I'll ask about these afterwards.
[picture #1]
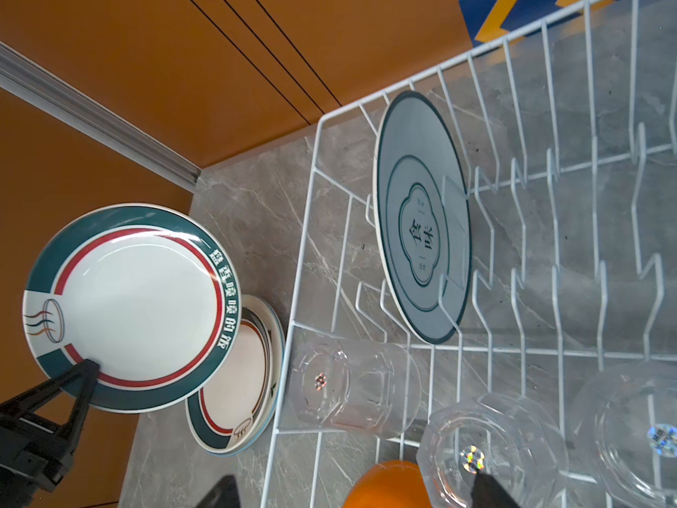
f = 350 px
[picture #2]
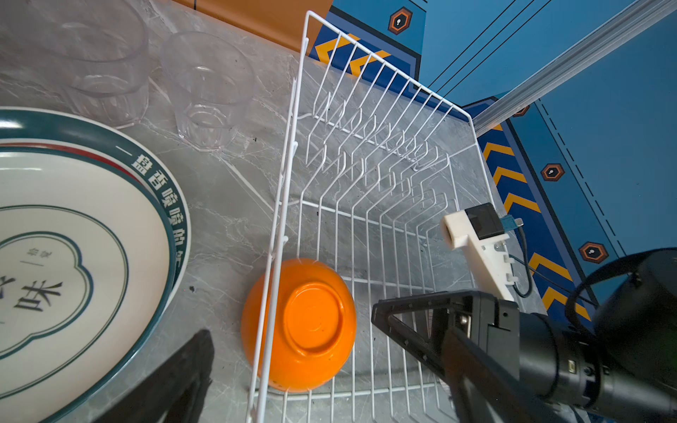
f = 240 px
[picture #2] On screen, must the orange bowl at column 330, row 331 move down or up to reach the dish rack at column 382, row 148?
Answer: up
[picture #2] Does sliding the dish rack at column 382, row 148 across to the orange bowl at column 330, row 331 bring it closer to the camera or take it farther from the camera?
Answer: closer
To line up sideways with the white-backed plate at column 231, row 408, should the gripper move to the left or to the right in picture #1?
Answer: left
